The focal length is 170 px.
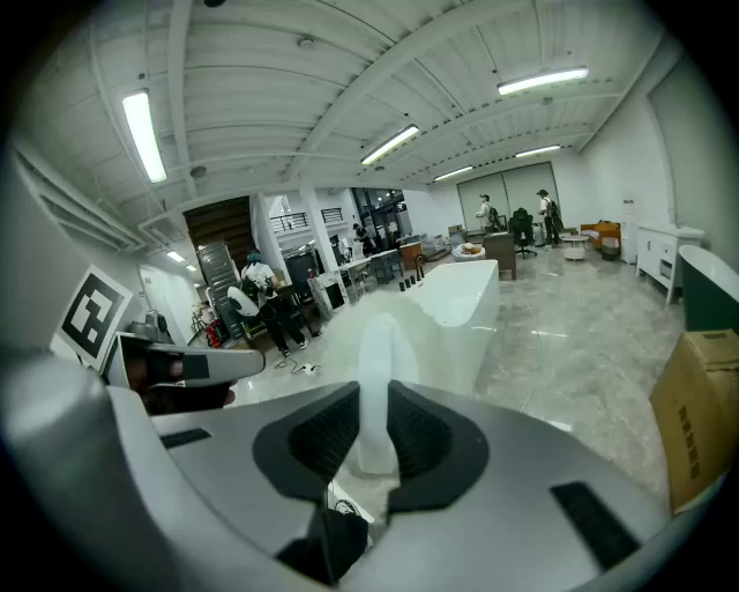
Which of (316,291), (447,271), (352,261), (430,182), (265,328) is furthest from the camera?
(430,182)

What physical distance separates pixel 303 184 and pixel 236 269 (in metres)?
2.074

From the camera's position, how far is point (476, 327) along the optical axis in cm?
97.4

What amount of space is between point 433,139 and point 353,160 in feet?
5.534

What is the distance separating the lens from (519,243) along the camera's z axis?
3.152m

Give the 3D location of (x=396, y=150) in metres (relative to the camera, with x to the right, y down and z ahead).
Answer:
(0.463, -3.115, 3.034)

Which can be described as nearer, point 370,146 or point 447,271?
point 447,271

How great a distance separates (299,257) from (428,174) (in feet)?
15.426

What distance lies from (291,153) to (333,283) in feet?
7.106

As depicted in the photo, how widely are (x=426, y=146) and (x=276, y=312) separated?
14.114ft

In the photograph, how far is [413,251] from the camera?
5.090 m

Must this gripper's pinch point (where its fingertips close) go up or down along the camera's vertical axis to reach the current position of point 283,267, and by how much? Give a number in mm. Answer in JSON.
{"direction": "up", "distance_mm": 625}

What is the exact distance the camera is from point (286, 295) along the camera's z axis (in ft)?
8.300

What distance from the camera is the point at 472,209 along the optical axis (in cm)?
504.7

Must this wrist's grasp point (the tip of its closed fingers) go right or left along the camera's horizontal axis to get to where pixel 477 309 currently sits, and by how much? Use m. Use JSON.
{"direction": "right", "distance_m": 0.629}

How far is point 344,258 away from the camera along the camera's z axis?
13.256 feet

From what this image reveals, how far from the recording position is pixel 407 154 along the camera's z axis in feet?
9.933

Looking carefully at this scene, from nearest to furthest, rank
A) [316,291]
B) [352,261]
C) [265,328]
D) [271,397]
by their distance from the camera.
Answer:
[271,397] < [265,328] < [316,291] < [352,261]

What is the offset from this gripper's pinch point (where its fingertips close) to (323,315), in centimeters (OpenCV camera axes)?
(-95.0, 27.1, 308.6)

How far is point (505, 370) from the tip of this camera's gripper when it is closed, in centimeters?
141.4

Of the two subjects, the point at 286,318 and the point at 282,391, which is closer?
the point at 282,391

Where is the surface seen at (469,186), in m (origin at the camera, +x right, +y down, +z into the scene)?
(3.124, -3.673, 4.768)

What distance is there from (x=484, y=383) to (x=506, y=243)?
7.351 feet

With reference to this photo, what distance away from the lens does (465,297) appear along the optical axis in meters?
1.982

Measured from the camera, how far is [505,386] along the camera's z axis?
92.0 cm

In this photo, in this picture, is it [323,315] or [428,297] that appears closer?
[428,297]

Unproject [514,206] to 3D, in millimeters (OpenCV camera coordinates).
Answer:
(4324, -2836, 4170)
